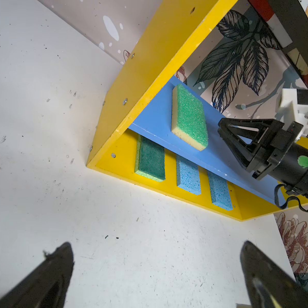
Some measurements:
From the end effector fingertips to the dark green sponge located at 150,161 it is 29.4 cm.
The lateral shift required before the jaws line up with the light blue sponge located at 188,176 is 9.1 cm to the right.
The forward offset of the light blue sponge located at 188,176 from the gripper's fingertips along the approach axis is 31.8 cm.
